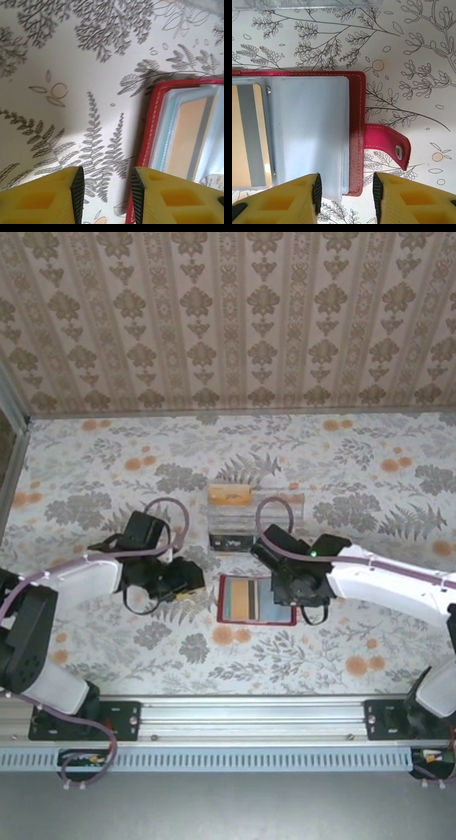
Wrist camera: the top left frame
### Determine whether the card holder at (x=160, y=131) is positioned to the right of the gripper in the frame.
yes

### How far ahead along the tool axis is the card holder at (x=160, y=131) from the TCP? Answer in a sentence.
The fingertips would draw even with the card holder at (x=160, y=131) after a forward move of 38 mm.

